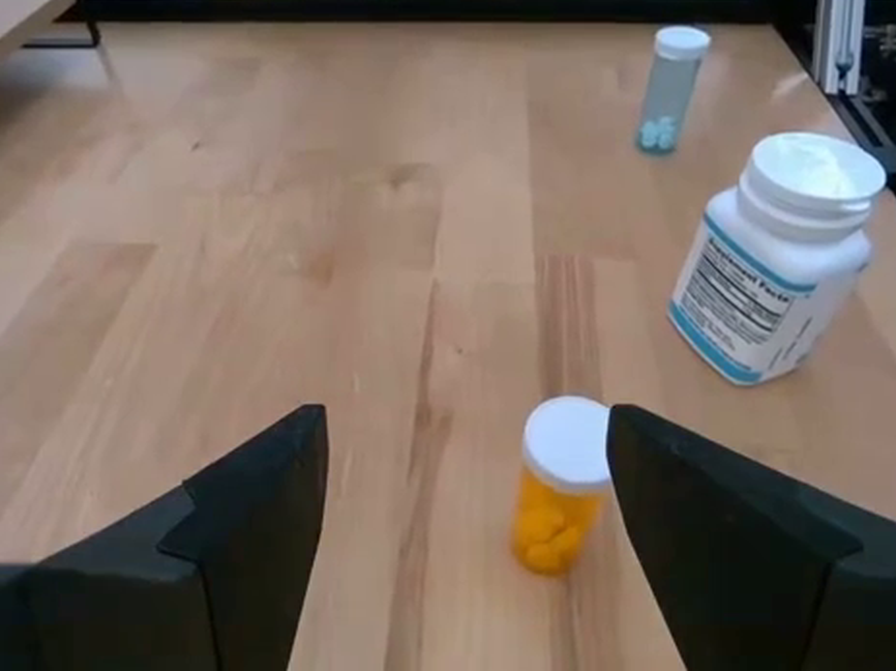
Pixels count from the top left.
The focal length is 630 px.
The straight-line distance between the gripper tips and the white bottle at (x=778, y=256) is fifteen centimetres.
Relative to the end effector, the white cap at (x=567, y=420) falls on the right.
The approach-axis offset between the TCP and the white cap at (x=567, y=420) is five centimetres.
